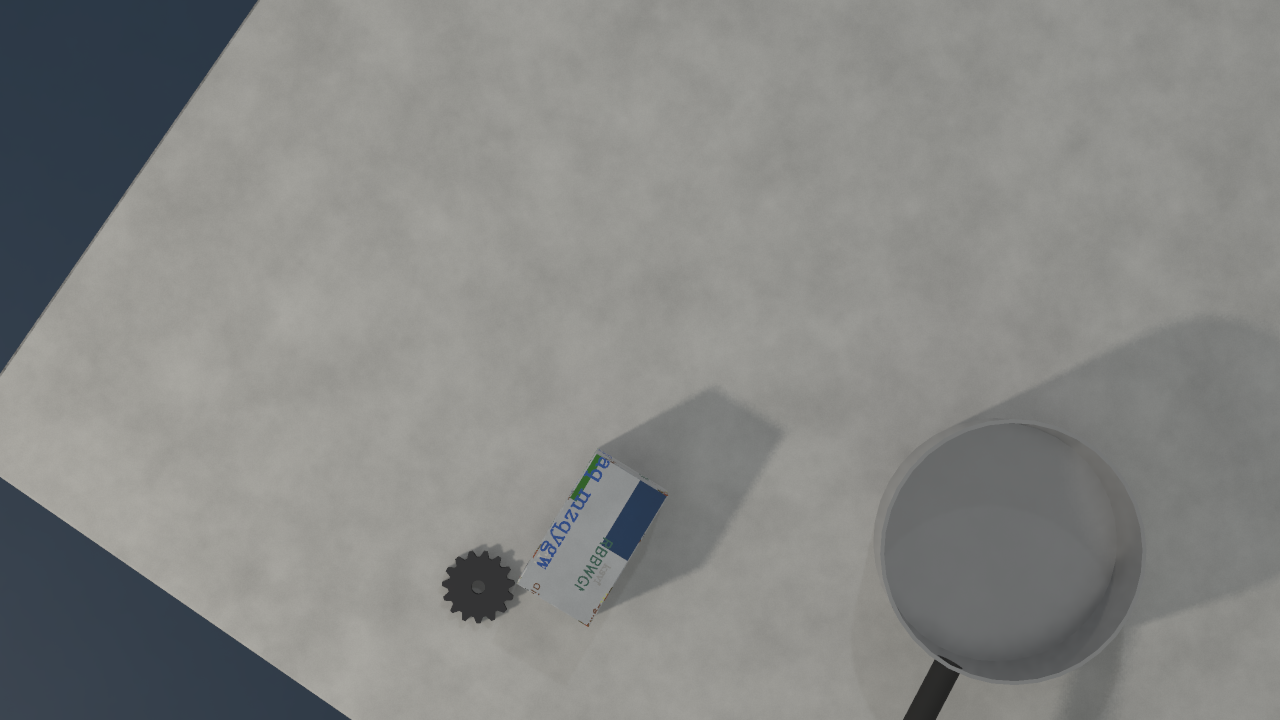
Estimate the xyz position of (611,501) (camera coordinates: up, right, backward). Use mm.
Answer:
(-108, -22, -2514)

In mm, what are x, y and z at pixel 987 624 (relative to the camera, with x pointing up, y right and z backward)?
(-208, 273, -2590)

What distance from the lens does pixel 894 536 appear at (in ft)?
8.495

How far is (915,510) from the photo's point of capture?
258.9cm

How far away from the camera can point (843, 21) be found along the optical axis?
8.489 ft

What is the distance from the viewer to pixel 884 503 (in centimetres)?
253.3

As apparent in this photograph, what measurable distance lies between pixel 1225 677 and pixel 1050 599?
5.96 inches

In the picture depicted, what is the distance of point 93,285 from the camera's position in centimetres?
259.0

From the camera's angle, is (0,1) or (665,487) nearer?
(665,487)

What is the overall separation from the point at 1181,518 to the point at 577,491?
1.575 feet

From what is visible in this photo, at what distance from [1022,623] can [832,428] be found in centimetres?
21.4

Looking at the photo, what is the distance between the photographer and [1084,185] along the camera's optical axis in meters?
2.590

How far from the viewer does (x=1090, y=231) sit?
2590 mm

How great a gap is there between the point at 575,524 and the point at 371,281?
0.258 m

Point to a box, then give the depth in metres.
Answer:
[593, 537], 2.514 metres

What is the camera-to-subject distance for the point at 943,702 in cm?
248.1

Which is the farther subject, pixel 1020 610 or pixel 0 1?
pixel 0 1
